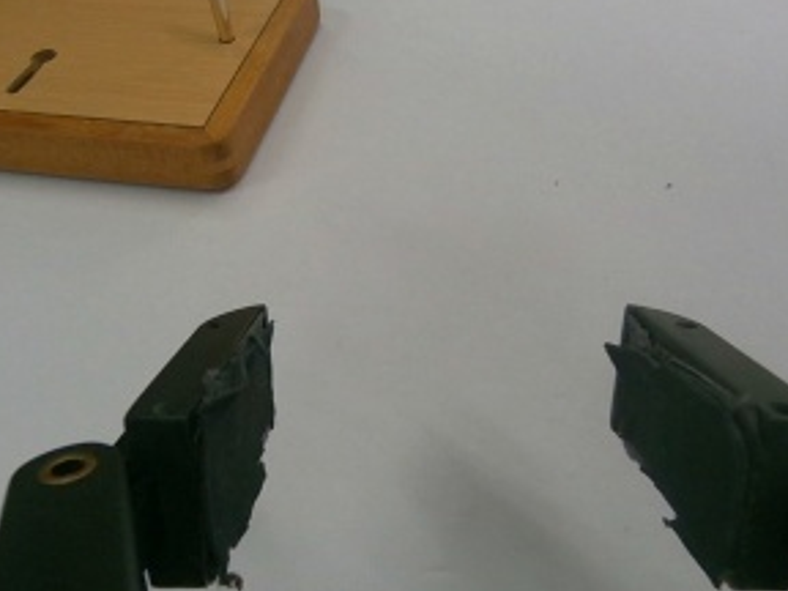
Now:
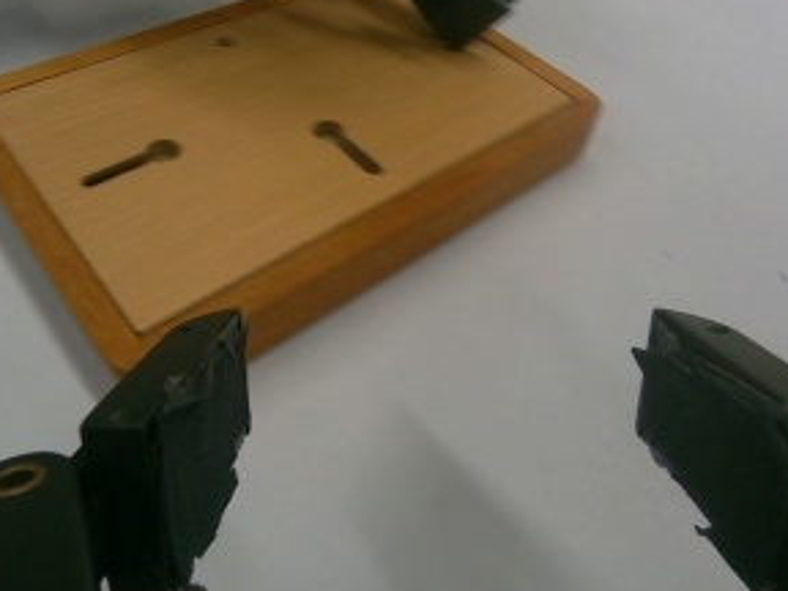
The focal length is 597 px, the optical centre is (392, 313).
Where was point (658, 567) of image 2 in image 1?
[550, 461]
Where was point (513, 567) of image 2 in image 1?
[413, 480]
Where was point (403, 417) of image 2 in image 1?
[308, 365]
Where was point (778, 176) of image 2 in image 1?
[666, 95]
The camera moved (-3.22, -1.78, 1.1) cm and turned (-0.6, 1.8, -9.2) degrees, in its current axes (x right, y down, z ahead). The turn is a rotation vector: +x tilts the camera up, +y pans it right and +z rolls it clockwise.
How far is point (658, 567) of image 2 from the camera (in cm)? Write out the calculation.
In image 1: (550, 461)
Lens distortion: small
Without the rotation = (550, 461) rotated by (0.6, -1.8, 9.2) degrees = (505, 475)
Disparity in x = 505 - 658 = -153 px
Pixels from centre = 505 - 392 = 113 px
Depth = (focal length · move right - pixels from centre · move ahead) / disparity = (597 · (-3.22) - 113 · 1.1) / (-153) = (-1922.34 - 124.3) / (-153) = -2046.64 / (-153) = 13.4 cm
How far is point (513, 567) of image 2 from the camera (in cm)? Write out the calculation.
In image 1: (413, 480)
Lens distortion: small
Without the rotation = (413, 480) rotated by (0.6, -1.8, 9.2) degrees = (368, 473)
Disparity in x = 368 - 513 = -145 px
Pixels from centre = 368 - 392 = -24 px
Depth = (focal length · move right - pixels from centre · move ahead) / disparity = (597 · (-3.22) - (-24) · 1.1) / (-145) = (-1922.34 - (-26.4)) / (-145) = -1895.94 / (-145) = 13.1 cm
